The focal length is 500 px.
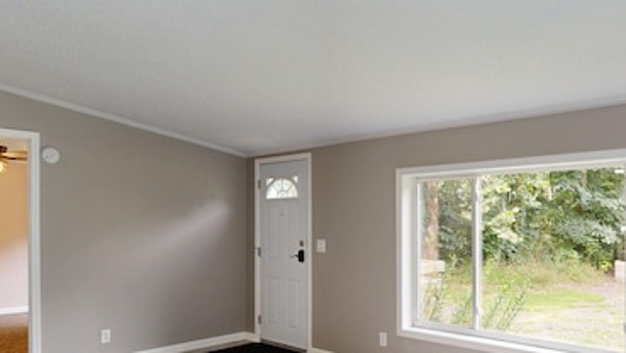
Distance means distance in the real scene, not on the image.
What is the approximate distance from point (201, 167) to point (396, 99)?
9.26ft

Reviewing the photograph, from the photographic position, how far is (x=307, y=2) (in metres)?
2.48

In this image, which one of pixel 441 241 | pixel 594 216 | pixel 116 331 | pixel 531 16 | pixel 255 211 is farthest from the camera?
pixel 255 211

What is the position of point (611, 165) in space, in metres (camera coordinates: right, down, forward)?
(2.03, -0.08, 3.13)

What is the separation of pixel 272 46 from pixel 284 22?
1.08ft

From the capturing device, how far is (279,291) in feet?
18.2

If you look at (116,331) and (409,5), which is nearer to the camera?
(409,5)

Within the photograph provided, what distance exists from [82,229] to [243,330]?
207cm

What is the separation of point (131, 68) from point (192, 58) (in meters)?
0.59

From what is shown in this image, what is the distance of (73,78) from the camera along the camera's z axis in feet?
13.7

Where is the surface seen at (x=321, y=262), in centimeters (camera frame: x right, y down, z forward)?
(10, 87, 504)

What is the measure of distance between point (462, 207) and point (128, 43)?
106 inches

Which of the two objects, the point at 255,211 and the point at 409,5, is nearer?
the point at 409,5

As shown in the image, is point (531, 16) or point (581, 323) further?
point (581, 323)

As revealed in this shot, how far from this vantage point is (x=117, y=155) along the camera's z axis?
5.17 m

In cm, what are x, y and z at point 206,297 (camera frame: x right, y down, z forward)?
(-114, 134, 564)

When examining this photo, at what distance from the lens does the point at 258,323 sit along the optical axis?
5.78m

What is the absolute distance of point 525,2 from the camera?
213cm

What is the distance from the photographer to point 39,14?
3.12 metres

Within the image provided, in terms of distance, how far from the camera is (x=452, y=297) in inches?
160

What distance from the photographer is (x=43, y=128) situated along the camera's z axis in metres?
4.78

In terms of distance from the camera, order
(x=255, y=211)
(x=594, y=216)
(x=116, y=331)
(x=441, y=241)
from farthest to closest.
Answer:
(x=255, y=211) > (x=116, y=331) > (x=441, y=241) > (x=594, y=216)

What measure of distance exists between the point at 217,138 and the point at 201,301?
1766mm
